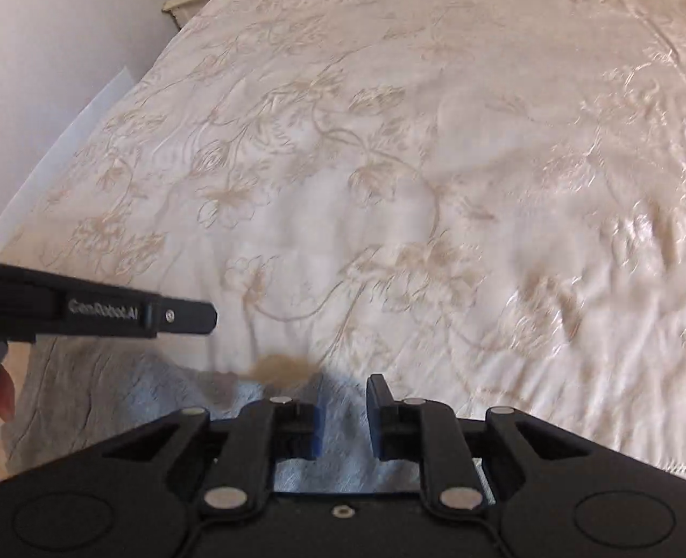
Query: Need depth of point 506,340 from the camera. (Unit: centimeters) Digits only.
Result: 21.3
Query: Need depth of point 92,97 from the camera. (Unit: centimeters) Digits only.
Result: 114.9
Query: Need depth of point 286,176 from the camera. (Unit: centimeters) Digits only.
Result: 32.0
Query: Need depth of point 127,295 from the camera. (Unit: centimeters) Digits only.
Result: 17.0
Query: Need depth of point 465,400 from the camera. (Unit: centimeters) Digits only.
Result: 20.4
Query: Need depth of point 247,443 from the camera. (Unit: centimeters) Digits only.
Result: 7.4
